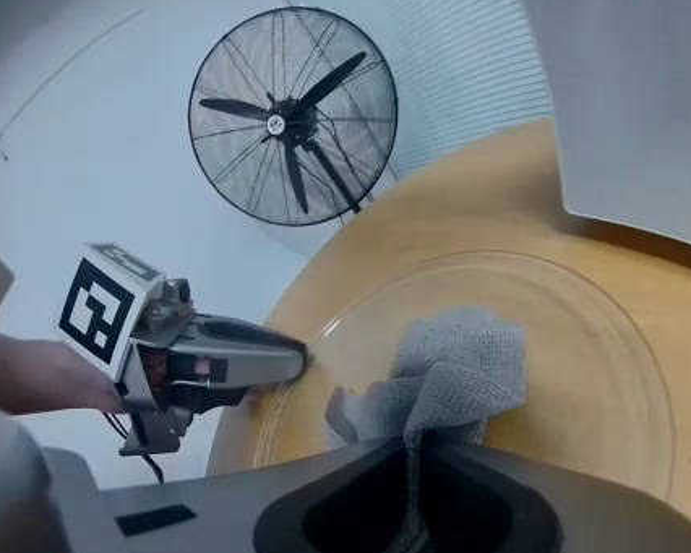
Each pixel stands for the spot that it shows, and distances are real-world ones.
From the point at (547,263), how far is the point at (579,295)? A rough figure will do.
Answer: roughly 0.04 m
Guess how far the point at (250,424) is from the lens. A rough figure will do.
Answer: roughly 0.20 m
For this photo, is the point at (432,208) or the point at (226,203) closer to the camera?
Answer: the point at (432,208)
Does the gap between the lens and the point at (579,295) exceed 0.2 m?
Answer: no
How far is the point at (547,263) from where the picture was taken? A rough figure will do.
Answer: roughly 0.13 m
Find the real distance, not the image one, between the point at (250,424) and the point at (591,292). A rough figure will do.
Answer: roughly 0.29 m
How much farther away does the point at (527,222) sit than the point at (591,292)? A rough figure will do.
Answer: roughly 0.08 m
